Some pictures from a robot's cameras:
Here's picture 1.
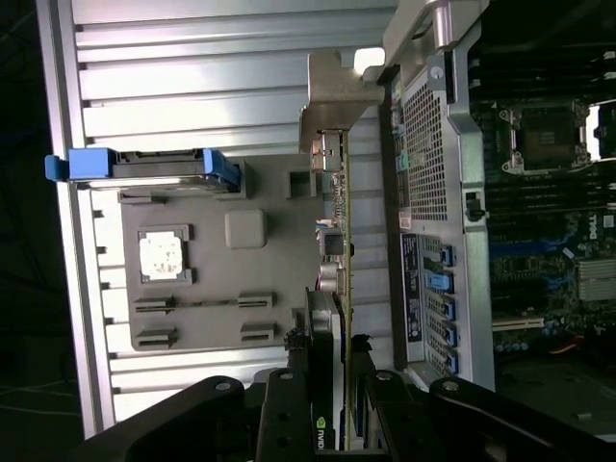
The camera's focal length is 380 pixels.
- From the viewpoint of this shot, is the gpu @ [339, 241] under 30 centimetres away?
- yep
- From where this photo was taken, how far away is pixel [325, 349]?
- Close to 13.8 centimetres.
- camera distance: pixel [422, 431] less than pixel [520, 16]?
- yep
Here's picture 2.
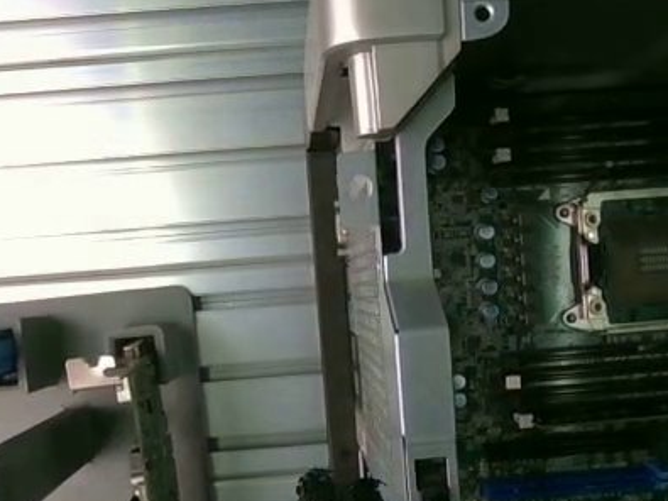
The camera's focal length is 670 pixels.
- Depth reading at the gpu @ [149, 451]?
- The depth is 28.6 centimetres.
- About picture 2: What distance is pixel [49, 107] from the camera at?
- 36.7 centimetres from the camera.
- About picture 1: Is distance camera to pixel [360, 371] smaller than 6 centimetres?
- nope
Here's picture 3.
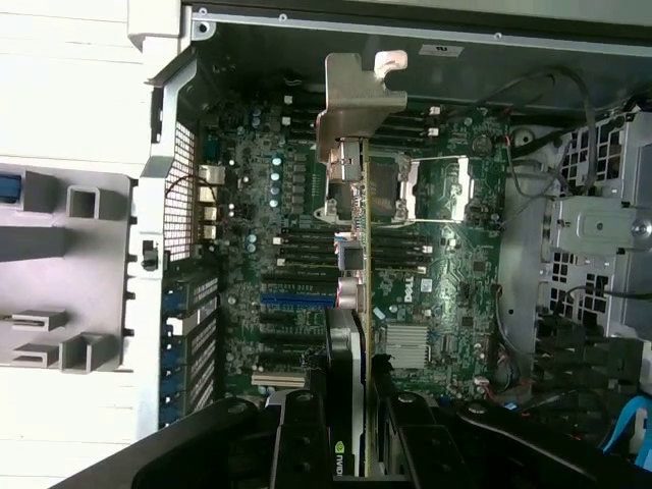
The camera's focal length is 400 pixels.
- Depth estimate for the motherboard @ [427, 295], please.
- It's about 41.3 centimetres away.
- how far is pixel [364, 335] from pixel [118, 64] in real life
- Close to 41.2 centimetres.
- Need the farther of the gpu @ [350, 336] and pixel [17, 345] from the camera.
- Pixel [17, 345] sits farther back.
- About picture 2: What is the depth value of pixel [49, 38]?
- Approximately 36.9 centimetres.
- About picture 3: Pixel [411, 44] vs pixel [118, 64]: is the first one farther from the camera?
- nope
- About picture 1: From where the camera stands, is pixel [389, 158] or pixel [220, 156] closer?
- Pixel [220, 156], by the look of it.
